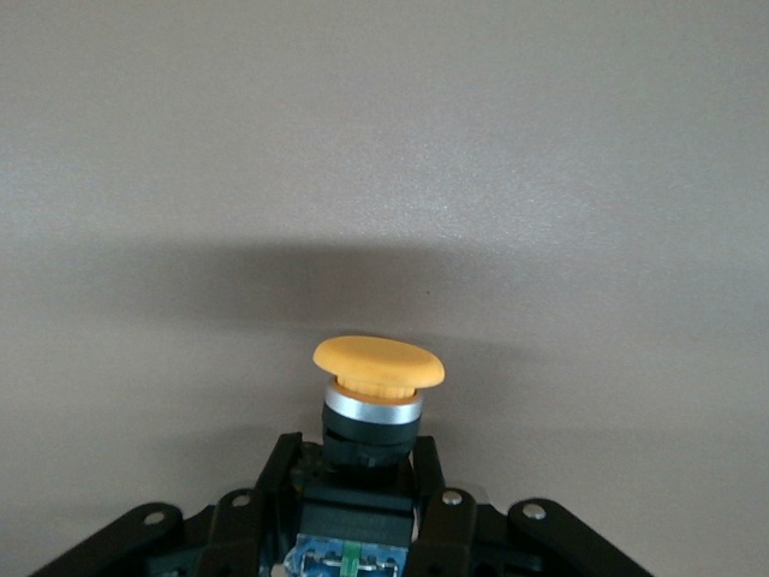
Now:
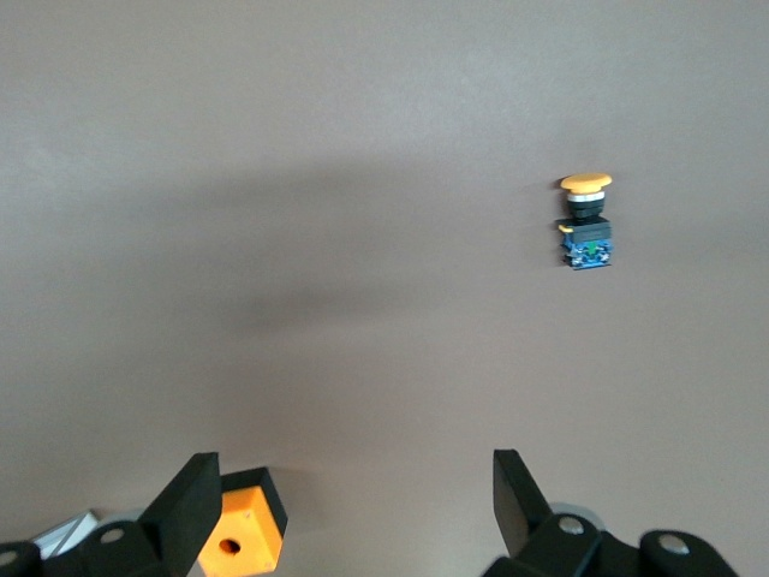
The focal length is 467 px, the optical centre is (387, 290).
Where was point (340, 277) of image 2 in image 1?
out of view
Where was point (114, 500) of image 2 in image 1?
out of view
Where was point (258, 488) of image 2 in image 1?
out of view
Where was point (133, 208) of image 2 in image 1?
out of view
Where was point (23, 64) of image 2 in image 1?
out of view
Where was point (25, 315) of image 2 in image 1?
out of view
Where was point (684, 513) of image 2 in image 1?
out of view
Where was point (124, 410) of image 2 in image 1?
out of view
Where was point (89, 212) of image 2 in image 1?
out of view
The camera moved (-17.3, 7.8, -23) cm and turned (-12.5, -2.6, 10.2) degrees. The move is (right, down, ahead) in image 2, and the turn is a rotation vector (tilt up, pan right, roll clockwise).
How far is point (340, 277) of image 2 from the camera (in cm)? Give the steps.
Same point in image 1: out of view, so can't triangulate
Depth ≈ 43.8 cm
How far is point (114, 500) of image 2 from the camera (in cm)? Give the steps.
Same point in image 1: out of view, so can't triangulate
Depth ≈ 51.7 cm
